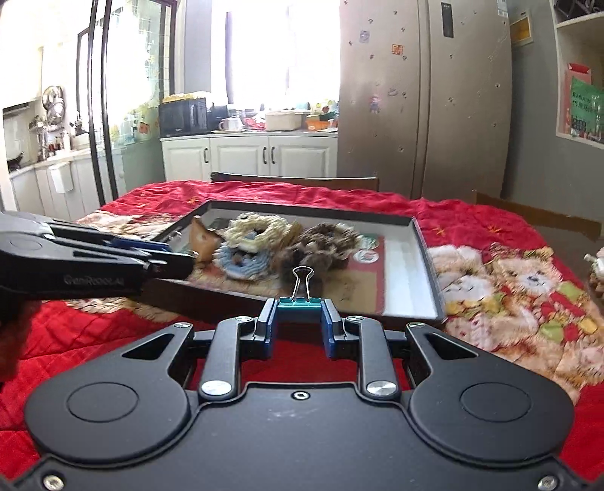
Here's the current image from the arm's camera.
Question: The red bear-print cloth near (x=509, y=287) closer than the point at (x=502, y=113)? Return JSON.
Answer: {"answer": true}

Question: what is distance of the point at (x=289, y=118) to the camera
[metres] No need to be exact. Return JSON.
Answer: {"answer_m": 1.77}

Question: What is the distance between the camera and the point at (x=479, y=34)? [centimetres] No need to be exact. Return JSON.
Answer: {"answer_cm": 89}

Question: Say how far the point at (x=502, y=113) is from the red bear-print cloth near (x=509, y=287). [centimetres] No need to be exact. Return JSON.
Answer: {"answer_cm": 128}

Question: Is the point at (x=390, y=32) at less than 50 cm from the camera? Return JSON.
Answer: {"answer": false}

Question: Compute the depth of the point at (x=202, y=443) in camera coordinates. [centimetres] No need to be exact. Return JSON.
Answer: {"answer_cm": 4}

